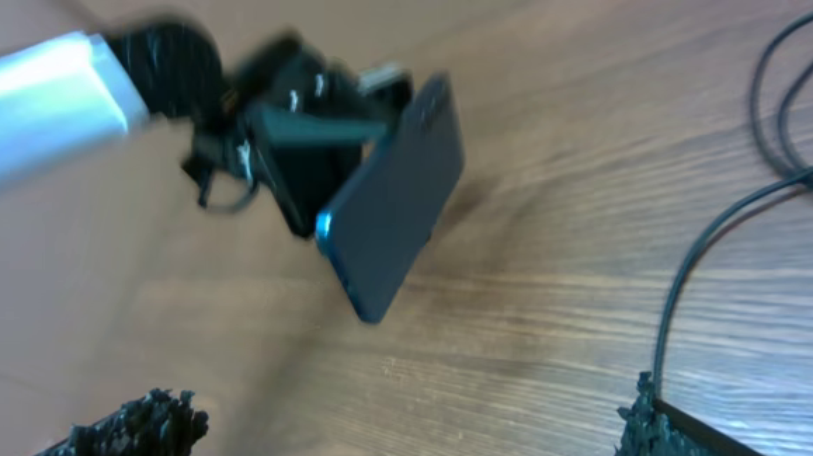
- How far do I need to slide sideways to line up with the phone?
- 0.017 metres to the left
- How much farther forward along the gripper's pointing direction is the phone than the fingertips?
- approx. 0.147 metres
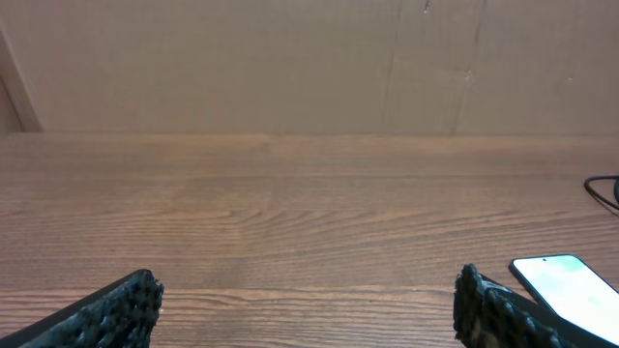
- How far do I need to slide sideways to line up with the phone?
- 0.244 metres to the right
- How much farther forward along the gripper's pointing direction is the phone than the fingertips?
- approx. 0.154 metres
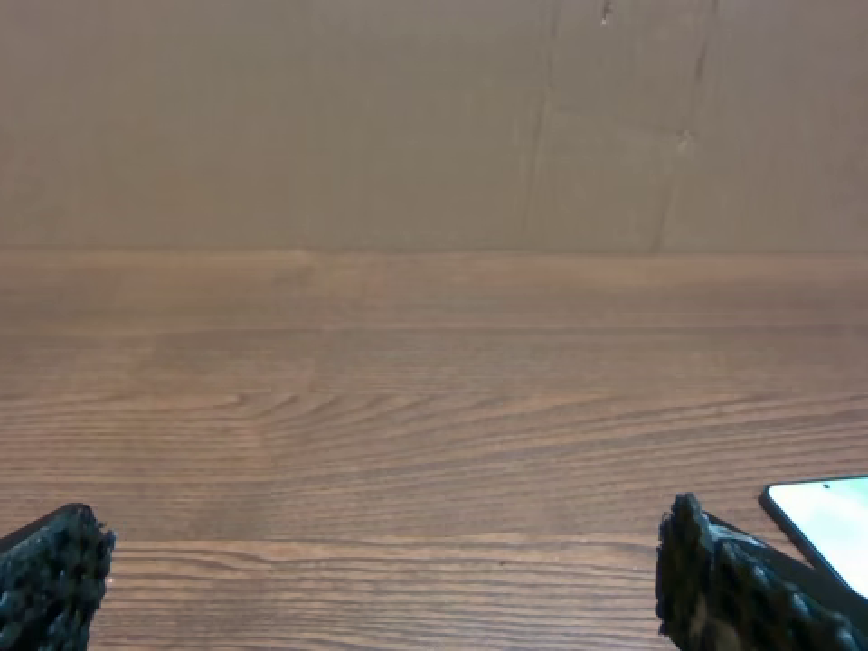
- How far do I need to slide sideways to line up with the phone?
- 0.243 metres to the right
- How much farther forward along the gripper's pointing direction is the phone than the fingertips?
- approx. 0.151 metres
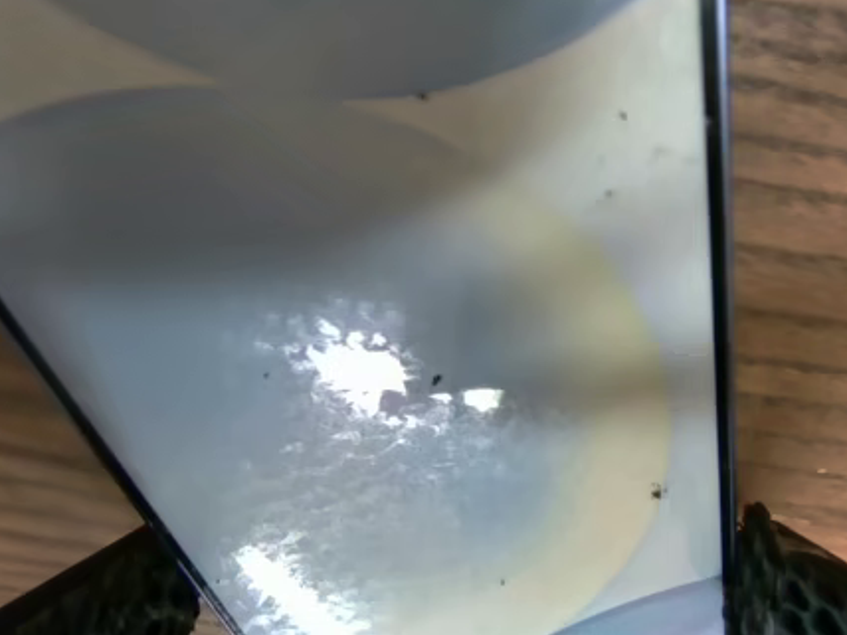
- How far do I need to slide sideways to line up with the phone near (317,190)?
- 0.015 metres to the left
